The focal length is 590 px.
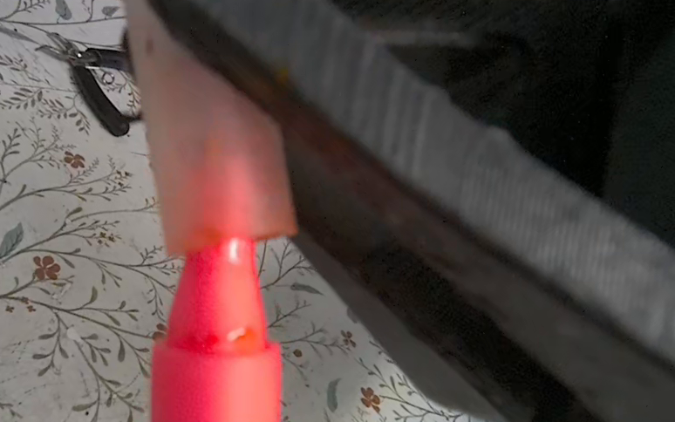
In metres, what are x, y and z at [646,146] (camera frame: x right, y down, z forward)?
(0.035, -0.006, 0.081)

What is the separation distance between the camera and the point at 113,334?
11.33 inches

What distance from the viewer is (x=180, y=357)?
0.188ft

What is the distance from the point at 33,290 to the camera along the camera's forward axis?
0.269m

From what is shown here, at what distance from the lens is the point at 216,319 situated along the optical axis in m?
0.059

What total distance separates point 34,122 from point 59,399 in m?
0.181

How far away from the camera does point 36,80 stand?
37.2 cm

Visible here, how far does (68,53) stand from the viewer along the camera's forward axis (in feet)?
1.352

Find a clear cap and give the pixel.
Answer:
(214, 158)

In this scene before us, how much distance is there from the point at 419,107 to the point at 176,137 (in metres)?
0.025

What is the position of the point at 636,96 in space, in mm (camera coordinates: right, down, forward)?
(35, -13, 84)

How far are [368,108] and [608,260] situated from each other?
27 mm

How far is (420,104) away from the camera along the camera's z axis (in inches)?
2.39

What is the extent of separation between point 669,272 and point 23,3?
0.468 meters

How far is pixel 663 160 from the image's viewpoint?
0.258 ft
